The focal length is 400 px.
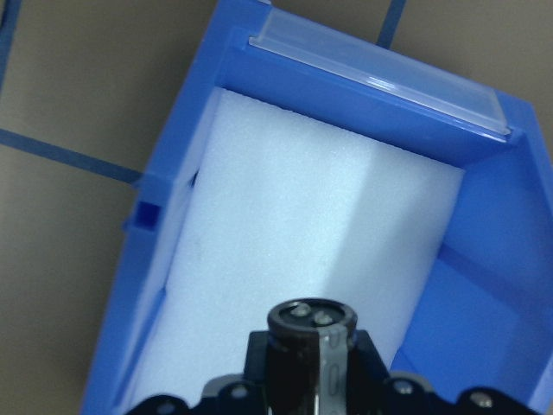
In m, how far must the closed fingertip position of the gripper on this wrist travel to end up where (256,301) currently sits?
0.140

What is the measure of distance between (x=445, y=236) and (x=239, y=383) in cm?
23.1

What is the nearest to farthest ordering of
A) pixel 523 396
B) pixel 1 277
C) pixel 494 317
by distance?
pixel 523 396
pixel 494 317
pixel 1 277

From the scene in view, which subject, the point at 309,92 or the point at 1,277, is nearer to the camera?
the point at 309,92

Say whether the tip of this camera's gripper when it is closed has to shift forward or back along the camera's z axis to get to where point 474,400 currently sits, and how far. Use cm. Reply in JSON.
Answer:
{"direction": "back", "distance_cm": 5.7}

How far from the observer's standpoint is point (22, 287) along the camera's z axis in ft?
0.962

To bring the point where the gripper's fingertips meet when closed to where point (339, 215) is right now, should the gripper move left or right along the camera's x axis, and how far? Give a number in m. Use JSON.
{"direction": "right", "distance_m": 0.031}

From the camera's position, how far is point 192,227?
0.283m

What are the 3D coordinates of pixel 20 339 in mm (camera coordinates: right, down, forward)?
(-198, 102, 301)

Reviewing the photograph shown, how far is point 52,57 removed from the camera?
263 millimetres

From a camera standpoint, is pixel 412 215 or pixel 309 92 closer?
pixel 309 92

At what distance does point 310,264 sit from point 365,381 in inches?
7.02

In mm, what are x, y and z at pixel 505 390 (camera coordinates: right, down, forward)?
(128, 106, 226)

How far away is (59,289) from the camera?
296mm

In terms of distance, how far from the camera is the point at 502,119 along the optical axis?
0.249 metres

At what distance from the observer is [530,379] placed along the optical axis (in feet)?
0.701

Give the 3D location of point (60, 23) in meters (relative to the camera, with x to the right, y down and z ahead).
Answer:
(-0.145, -0.118, 0.259)

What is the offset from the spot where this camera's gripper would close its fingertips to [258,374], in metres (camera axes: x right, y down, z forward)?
(-0.018, -0.008, -0.037)

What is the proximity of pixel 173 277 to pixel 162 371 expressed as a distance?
0.076m

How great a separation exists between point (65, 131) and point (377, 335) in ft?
0.896

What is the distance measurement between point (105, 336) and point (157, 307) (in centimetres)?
9.9

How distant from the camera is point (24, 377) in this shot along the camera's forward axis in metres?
0.308

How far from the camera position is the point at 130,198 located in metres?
0.287

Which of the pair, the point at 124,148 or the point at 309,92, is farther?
the point at 124,148

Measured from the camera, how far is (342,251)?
0.296 metres

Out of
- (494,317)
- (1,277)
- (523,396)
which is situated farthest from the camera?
(1,277)

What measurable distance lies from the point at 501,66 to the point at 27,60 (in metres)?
0.335
